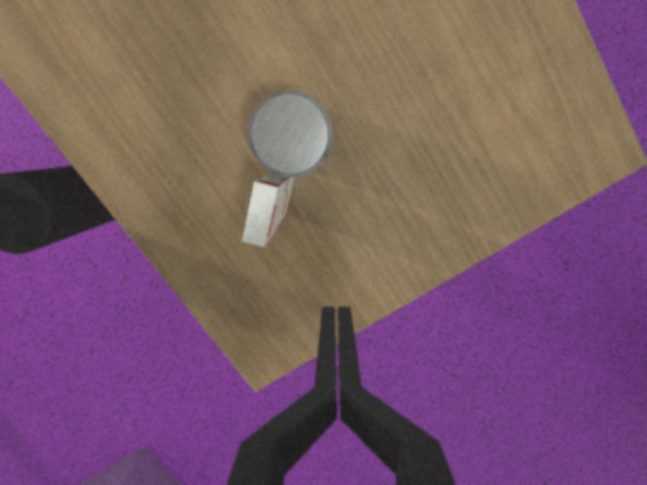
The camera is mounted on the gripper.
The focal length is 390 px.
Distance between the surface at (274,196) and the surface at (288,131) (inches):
2
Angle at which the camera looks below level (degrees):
75
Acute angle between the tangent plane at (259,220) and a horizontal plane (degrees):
0
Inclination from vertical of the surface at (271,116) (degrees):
90
